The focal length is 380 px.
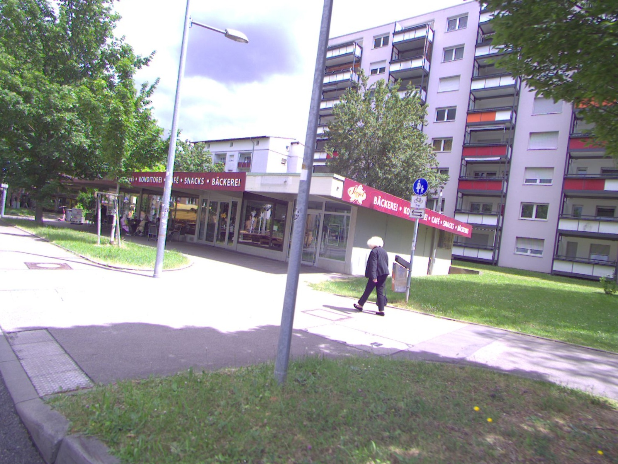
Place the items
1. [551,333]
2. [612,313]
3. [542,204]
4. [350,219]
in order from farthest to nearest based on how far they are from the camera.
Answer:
1. [542,204]
2. [350,219]
3. [612,313]
4. [551,333]

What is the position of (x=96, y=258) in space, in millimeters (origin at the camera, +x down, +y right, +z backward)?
(691, -5761, -10746)

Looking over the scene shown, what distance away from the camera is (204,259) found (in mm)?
15538

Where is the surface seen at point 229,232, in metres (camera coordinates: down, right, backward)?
(0.05, -4.19, -20.55)

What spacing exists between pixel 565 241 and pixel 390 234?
19119 millimetres

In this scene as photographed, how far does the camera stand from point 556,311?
10.2m

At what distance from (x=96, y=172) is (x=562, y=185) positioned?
32.0 metres

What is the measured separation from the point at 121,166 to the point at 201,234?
8.41 metres

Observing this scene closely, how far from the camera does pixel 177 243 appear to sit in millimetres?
21707

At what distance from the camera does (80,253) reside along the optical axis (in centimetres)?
1143

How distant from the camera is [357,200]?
13720mm

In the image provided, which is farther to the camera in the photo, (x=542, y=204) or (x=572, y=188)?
(x=542, y=204)

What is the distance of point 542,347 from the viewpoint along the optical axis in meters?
6.18

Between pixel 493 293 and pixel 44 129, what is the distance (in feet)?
74.5

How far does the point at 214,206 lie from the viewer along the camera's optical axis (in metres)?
23.0

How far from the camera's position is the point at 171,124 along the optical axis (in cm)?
894

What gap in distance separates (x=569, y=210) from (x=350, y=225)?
22184 mm

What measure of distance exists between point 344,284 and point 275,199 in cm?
791

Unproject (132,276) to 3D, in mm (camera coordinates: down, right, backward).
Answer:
(991, -4007, -8960)

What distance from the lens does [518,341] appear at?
21.3 feet

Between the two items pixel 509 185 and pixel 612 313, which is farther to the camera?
pixel 509 185

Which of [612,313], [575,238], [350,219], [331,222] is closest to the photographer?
[612,313]

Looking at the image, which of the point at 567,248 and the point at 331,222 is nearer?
the point at 331,222
